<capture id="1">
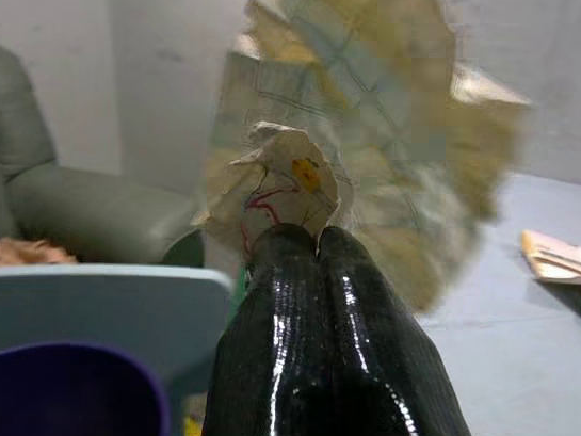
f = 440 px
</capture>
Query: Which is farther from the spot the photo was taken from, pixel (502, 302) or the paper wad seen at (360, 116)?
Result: Pixel (502, 302).
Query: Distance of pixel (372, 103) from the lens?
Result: 11.3 cm.
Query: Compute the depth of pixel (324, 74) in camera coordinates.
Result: 11.1 cm.
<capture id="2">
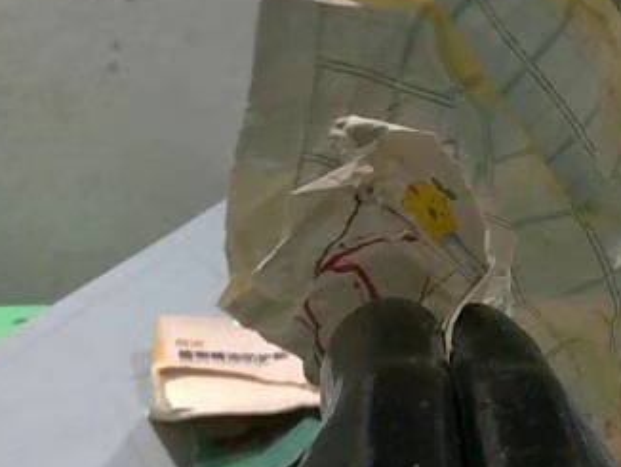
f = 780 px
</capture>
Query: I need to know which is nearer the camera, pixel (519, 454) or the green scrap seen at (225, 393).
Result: Pixel (519, 454).
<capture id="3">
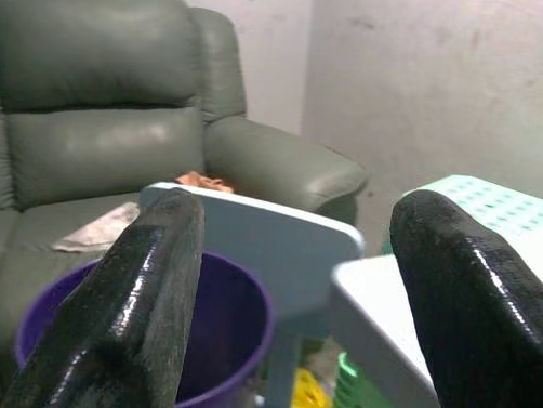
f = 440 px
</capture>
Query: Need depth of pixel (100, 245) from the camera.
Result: 93.0 cm.
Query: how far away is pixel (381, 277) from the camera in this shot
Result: 30.7 cm.
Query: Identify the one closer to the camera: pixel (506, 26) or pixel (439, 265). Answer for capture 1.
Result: Pixel (439, 265).
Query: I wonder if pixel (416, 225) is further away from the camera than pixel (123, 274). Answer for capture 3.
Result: Yes.
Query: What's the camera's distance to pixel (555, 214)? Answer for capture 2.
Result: 13.2 cm.
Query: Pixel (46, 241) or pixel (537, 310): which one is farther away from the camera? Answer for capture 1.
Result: Pixel (46, 241).
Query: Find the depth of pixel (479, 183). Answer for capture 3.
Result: 92.6 cm.
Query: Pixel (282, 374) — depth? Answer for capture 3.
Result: 72.0 cm.
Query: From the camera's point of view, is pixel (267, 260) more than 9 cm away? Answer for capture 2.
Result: Yes.
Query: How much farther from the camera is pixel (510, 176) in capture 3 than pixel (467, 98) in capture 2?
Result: 87.5 cm.
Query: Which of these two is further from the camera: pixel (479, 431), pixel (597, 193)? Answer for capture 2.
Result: Pixel (597, 193).
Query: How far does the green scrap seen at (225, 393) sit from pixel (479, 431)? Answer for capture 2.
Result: 32.1 cm.
